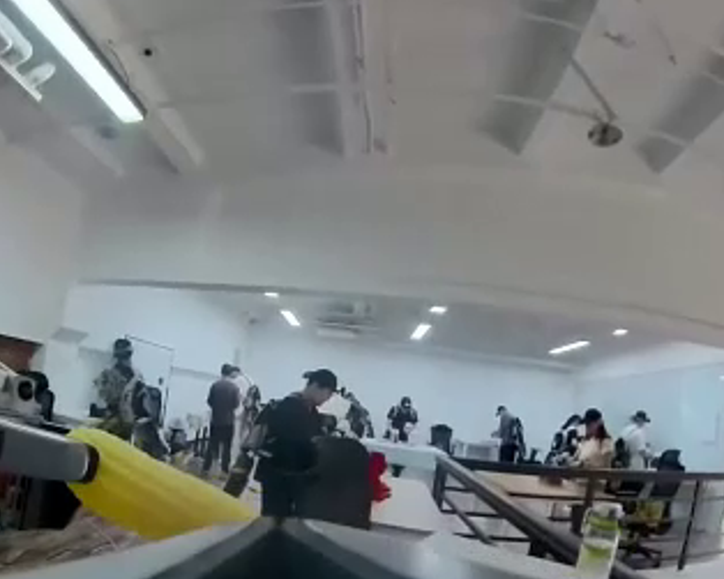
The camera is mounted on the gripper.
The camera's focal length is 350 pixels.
<question>camera to the surface at [236, 162] longer than camera to the surface at [137, 44]?</question>
<answer>yep</answer>
<question>The surface at [531, 277] or the surface at [559, 534]: which one is nearer the camera?</question>
<answer>the surface at [559, 534]</answer>
<question>What distance separates the surface at [84, 545] from the camera? Answer in metres.</question>
<answer>about 1.42 metres</answer>
